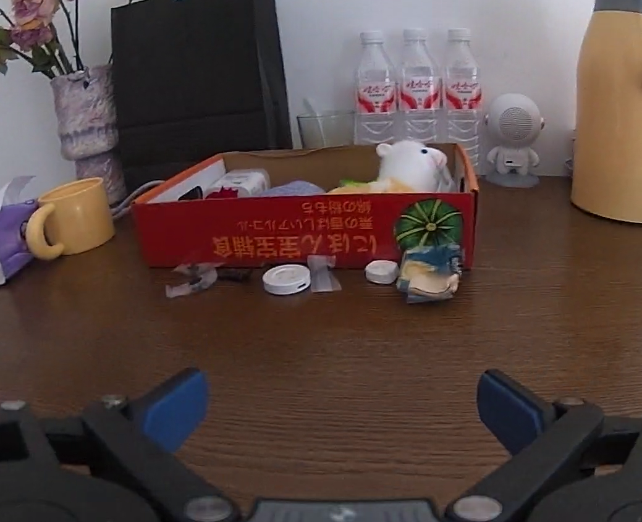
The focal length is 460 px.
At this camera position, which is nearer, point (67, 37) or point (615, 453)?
point (615, 453)

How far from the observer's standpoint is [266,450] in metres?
0.227

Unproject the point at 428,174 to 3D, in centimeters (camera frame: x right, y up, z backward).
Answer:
(10.0, 8.1, -41.8)

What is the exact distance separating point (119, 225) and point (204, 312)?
325 millimetres

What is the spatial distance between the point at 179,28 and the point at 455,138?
1.418 feet

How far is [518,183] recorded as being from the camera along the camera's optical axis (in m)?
0.613

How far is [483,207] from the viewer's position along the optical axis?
0.540 m

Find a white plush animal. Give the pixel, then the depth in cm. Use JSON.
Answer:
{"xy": [408, 167], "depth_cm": 41.9}

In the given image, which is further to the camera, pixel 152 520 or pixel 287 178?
pixel 287 178

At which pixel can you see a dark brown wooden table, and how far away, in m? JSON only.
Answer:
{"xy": [343, 333], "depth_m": 0.322}

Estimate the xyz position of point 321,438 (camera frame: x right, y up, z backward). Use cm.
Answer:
(0.0, -9.4, -23.2)

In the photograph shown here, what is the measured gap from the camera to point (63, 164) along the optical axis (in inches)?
32.92

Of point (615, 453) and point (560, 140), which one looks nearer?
point (615, 453)

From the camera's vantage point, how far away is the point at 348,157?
598 mm

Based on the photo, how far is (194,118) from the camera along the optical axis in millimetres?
631

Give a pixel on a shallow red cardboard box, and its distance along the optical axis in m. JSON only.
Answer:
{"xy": [306, 238], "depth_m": 0.409}

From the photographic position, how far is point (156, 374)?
0.970 feet

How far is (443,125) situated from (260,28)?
11.53 inches

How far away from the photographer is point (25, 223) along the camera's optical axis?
505 millimetres

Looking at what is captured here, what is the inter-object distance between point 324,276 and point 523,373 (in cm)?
19.1
